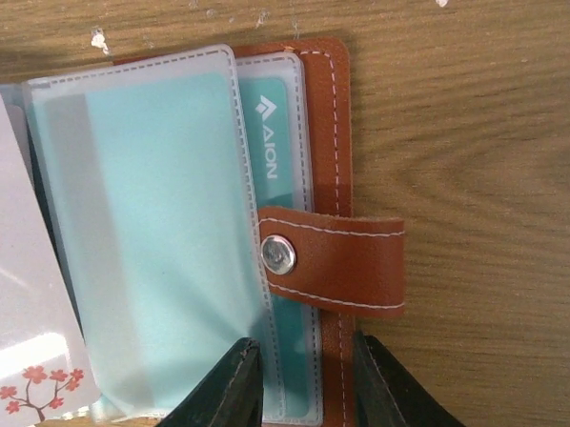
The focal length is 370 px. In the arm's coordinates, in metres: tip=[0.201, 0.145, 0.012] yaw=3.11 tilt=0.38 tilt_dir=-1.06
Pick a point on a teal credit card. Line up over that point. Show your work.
Teal credit card: at (265, 104)
Going straight down, the gripper lands at: (308, 358)
Offset right in the picture ≈ -0.008 m
Offset up in the picture ≈ 0.062 m
Picture right, in the arm's axes = (cos(yaw), sin(yaw)) = (cos(3.11), sin(3.11)) = (-1.000, 0.032)
Picture up, in the arm's axes = (-sin(yaw), cos(yaw)) = (-0.032, -1.000)
Move = offset right × picture right + offset up × picture up = -0.008 × (-1.000, 0.032) + 0.062 × (-0.032, -1.000) = (0.006, -0.062) m
Target = tip + move = (0.201, 0.145) + (0.006, -0.062) = (0.207, 0.083) m
Length of the move = √(0.006² + (-0.062)²) = 0.062 m
Lined up before the move (within 0.02 m)? 0.062 ≥ 0.02, so no
